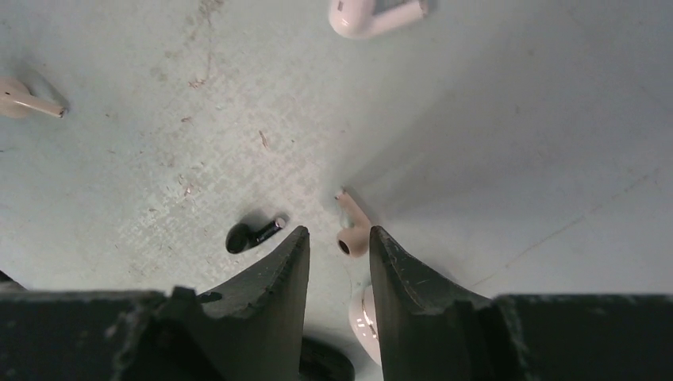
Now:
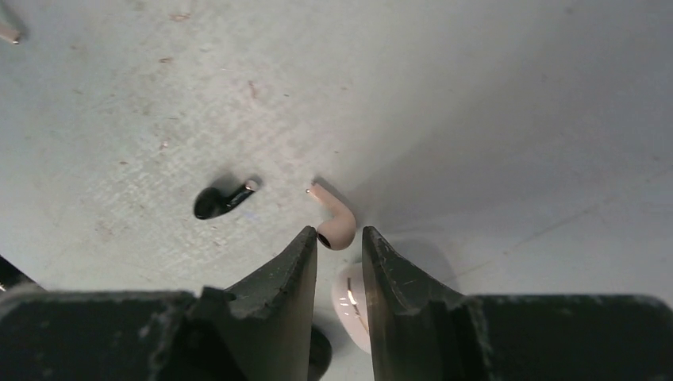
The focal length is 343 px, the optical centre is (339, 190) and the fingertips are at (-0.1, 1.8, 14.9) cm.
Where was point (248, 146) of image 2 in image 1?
[262, 187]
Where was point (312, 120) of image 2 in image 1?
[317, 160]
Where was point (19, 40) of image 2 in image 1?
[62, 114]
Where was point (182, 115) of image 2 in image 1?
[203, 164]
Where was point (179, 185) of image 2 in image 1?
[203, 226]
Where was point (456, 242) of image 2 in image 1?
[460, 258]
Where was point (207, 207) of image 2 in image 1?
[239, 242]
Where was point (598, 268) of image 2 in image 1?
[595, 275]
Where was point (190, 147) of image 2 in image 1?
[211, 191]
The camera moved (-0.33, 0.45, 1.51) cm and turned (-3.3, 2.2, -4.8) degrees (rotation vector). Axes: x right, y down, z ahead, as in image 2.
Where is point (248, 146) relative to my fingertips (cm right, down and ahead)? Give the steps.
In image 1: (262, 187)
Lens distortion: small
Without the rotation = (262, 187) rotated by (3.3, -2.2, 4.8) degrees = (249, 160)
Disparity in y = 160 - 146 = 14 px
Pixels from centre = 160 - 190 = -30 px
Depth = (focal length * move down - pixels from centre * move ahead) / disparity = (343 * 0.45 - (-30) * 1.51) / 14 = (154.35 - (-45.3)) / 14 = 199.65 / 14 = 14.3 cm
Right of the camera = (x - centre x) * depth / focal length = (248 - 339) * 14.3 / 343 = -3.8 cm
Down from the camera = (y - centre y) * depth / focal length = (146 - 190) * 14.3 / 343 = -1.8 cm
Offset = (right, down, depth) - fingertips = (-3.8, -1.8, 14.3) - (-0.1, 1.8, 14.9) = (-3.7, -3.6, -0.6) cm
Between the fingers? no
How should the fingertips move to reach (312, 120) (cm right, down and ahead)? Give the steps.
In image 1: (317, 160)
Lens distortion: small
Without the rotation = (317, 160) rotated by (3.3, -2.2, 4.8) degrees = (307, 138)
Disparity in y = 138 - 120 = 18 px
Pixels from centre = 138 - 190 = -52 px
Depth = (focal length * move down - pixels from centre * move ahead) / disparity = (343 * 0.45 - (-52) * 1.51) / 18 = (154.35 - (-78.52)) / 18 = 232.87 / 18 = 12.9 cm
Right of the camera = (x - centre x) * depth / focal length = (312 - 339) * 12.9 / 343 = -1.0 cm
Down from the camera = (y - centre y) * depth / focal length = (120 - 190) * 12.9 / 343 = -2.6 cm
Offset = (right, down, depth) - fingertips = (-1.0, -2.6, 12.9) - (-0.1, 1.8, 14.9) = (-0.9, -4.4, -2.0) cm
Between the fingers? no
